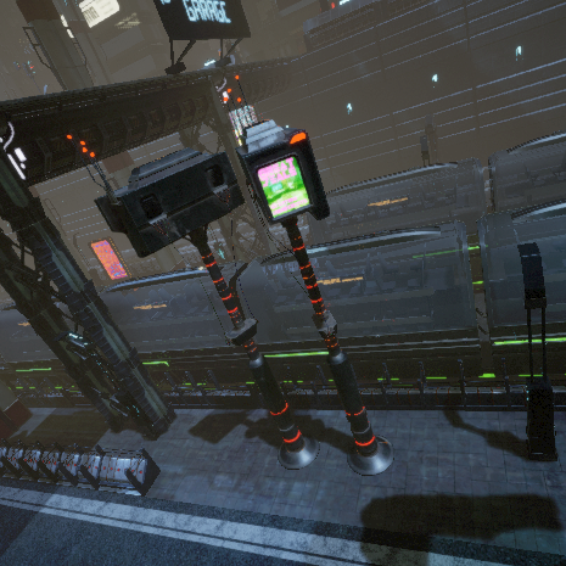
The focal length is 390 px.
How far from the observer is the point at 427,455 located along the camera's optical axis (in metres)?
10.8

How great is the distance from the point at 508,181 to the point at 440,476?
23.5 meters

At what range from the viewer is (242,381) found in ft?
56.1

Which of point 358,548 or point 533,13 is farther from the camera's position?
point 533,13

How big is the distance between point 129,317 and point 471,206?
2167 cm

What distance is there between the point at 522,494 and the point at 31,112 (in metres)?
17.2

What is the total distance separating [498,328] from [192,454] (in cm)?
1127

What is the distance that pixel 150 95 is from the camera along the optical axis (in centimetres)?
1692

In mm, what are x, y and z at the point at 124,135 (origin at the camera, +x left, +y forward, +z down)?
(6192, 15868, -5729)

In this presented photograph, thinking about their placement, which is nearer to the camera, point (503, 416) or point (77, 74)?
point (503, 416)

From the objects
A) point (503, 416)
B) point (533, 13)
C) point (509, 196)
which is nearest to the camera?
point (503, 416)

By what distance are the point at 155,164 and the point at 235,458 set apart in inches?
388

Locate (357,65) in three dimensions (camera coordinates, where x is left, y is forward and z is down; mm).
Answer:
(-5759, 30783, -16633)

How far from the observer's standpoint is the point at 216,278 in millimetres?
9788

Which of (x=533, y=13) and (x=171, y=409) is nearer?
(x=171, y=409)

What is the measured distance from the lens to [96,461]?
1458 centimetres

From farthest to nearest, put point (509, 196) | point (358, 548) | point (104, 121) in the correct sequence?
point (509, 196), point (104, 121), point (358, 548)

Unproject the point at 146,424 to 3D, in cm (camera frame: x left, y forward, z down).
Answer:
(534, 1517, 559)

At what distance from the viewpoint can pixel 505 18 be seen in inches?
1044

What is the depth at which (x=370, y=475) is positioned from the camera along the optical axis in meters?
10.9

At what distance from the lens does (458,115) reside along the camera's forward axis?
98.7 ft

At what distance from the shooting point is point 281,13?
1548 inches

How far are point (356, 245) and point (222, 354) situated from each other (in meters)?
7.36
